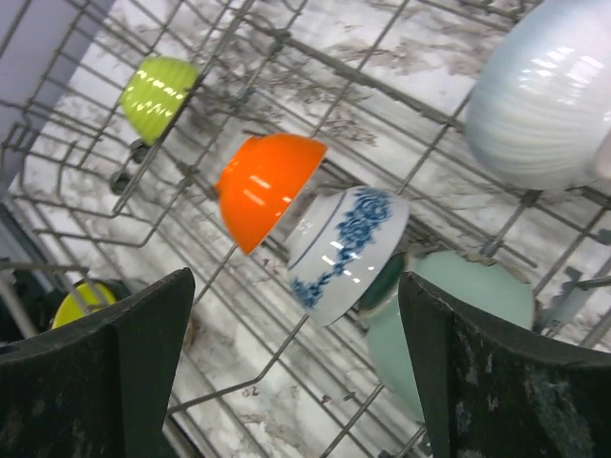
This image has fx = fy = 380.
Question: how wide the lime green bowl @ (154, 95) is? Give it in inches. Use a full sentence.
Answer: The breadth of the lime green bowl @ (154, 95) is about 2.4 in.

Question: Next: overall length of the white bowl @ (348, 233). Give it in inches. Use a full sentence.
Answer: In the real world, the longest dimension of the white bowl @ (348, 233) is about 3.8 in.

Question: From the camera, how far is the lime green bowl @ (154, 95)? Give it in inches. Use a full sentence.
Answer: The lime green bowl @ (154, 95) sits 14.9 in from the camera.

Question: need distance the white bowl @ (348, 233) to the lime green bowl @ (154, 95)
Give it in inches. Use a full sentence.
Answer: The direct distance between the white bowl @ (348, 233) and the lime green bowl @ (154, 95) works out to 10.6 in.

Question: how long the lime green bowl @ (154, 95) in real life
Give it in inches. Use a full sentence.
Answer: Physically, the lime green bowl @ (154, 95) is about 3.3 in in length.

